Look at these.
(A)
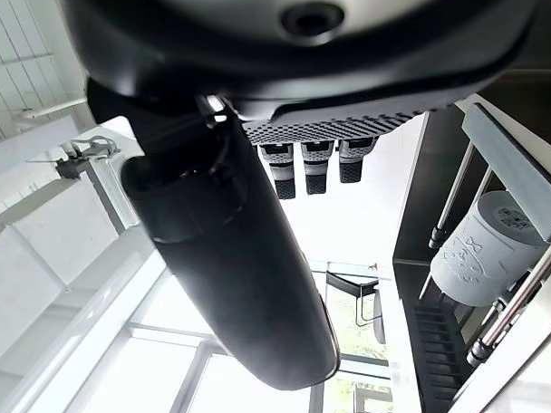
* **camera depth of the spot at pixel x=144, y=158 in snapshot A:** 57 millimetres
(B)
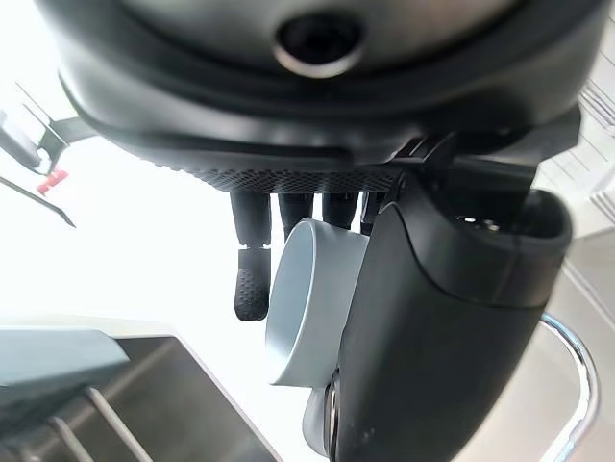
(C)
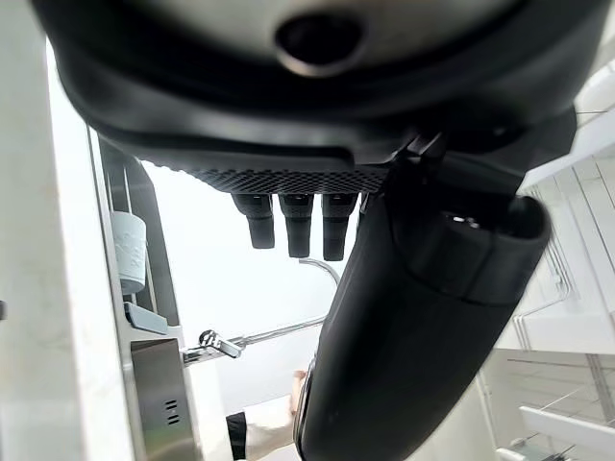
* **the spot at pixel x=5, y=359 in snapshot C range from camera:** 203 millimetres
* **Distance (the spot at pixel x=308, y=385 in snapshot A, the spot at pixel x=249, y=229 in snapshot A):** 55 millimetres
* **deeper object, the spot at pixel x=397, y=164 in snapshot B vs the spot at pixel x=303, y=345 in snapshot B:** the spot at pixel x=303, y=345 in snapshot B
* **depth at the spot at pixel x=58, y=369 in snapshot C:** 232 millimetres
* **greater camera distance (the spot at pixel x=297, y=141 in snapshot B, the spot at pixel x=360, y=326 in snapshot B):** the spot at pixel x=360, y=326 in snapshot B
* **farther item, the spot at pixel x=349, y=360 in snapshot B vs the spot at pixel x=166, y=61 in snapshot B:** the spot at pixel x=349, y=360 in snapshot B
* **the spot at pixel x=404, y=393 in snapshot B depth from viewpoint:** 69 millimetres
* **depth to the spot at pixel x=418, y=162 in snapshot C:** 62 millimetres
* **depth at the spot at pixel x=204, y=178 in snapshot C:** 81 millimetres
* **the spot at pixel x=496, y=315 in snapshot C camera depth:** 66 millimetres
